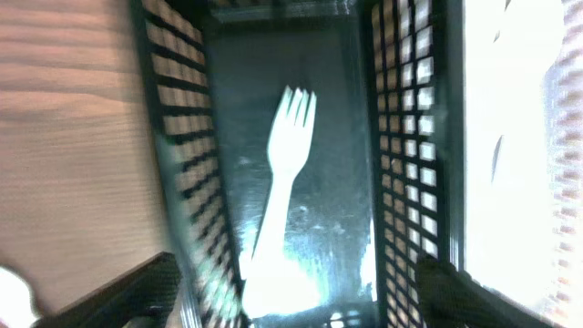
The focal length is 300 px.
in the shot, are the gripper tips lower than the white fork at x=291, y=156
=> yes
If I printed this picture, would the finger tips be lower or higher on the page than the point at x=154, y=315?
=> higher
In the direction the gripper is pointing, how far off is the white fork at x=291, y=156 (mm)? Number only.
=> 112
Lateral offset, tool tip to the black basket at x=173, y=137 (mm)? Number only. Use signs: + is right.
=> -51
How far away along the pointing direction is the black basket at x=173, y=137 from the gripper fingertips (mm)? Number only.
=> 49
